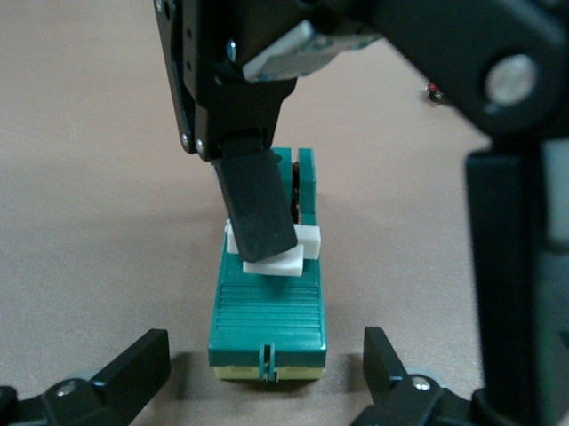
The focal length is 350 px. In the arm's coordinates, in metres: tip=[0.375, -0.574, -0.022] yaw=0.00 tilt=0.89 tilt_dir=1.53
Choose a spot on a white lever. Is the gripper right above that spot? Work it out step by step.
White lever: pixel (286, 264)
Going straight down, the gripper lands at: (265, 346)
Gap right in the image ≈ 0.009 m
Gap up in the image ≈ 0.005 m
Image right, in the arm's axes = (cos(yaw), sin(yaw)) = (cos(0.00), sin(0.00)) = (1.000, 0.000)
Image up, in the arm's axes = (-sin(yaw), cos(yaw)) = (0.000, 1.000)
Move = gap right × image right + gap up × image up = 0.009 × (1.000, 0.000) + 0.005 × (0.000, 1.000) = (0.009, 0.005) m
New position = tip + move = (0.375, -0.574) + (0.009, 0.005) = (0.384, -0.569) m
Distance to move = √(0.009² + 0.005²) = 0.010 m
Lined up (within 0.02 m)? 0.010 < 0.02, so yes
